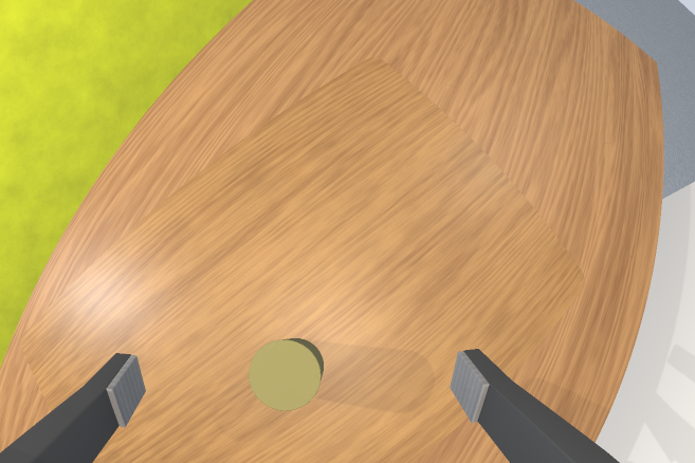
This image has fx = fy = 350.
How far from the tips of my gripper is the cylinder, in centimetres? The cylinder lies roughly 7.6 cm from the fingertips.
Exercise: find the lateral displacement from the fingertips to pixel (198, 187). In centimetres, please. To line the gripper up with pixel (198, 187), it needs to move 7.8 cm to the left.
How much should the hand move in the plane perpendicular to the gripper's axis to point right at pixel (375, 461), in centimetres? Before approaching pixel (375, 461), the arm must first move 5.4 cm to the right and 13.0 cm down.
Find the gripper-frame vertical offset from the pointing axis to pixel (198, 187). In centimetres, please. In the end effector frame, the vertical misalignment between the approach axis and pixel (198, 187) is 4.5 cm up.
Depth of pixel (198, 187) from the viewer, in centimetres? In this image, the depth of pixel (198, 187) is roughly 26.9 cm.
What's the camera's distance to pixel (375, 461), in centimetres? From the lens, pixel (375, 461) is about 21.1 cm away.
